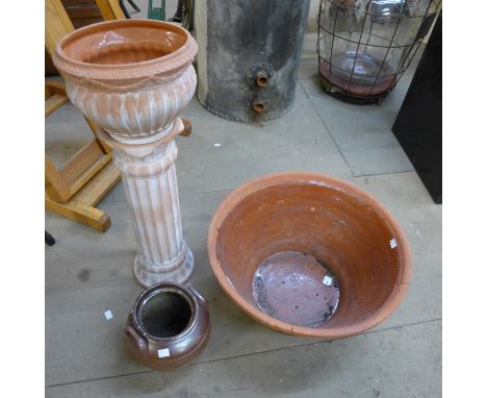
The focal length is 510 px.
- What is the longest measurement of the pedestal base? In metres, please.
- 0.20 m.
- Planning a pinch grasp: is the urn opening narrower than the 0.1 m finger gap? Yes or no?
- No.
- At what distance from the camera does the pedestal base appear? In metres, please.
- 1.69 m.
